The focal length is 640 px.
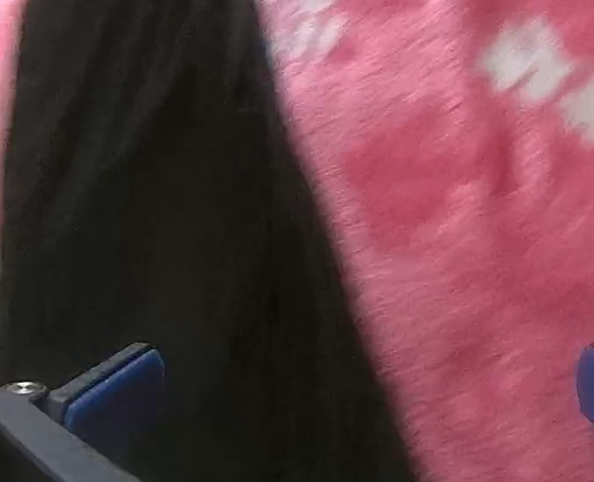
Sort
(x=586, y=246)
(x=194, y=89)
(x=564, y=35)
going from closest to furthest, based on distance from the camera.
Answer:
(x=586, y=246) < (x=564, y=35) < (x=194, y=89)

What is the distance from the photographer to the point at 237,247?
23.2cm

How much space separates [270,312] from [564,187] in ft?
0.333

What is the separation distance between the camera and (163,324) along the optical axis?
0.250m

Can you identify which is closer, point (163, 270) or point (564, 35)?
point (564, 35)

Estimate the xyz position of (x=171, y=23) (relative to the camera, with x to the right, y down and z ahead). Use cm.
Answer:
(-6.3, -10.5, 30.2)

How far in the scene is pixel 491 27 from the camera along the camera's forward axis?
21.0 cm

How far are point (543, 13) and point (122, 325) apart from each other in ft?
0.669

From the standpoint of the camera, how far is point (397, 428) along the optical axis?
18.0 centimetres

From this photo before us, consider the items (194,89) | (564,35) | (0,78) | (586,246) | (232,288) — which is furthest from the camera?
(0,78)

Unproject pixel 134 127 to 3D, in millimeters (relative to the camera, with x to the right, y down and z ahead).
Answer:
(-78, -53, 298)

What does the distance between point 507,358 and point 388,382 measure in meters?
0.036

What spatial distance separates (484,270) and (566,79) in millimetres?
67

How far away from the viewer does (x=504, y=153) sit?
192 millimetres

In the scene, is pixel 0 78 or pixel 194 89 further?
pixel 0 78

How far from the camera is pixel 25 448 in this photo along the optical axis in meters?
0.073

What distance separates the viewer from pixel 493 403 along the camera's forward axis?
0.554ft

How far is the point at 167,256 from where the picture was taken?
25.9cm

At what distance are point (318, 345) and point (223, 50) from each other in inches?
5.58

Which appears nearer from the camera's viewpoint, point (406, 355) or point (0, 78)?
point (406, 355)

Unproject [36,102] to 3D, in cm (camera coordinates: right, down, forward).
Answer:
(-16.0, -8.1, 36.7)

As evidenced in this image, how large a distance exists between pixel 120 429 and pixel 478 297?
4.36 inches

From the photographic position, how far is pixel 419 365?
0.185m
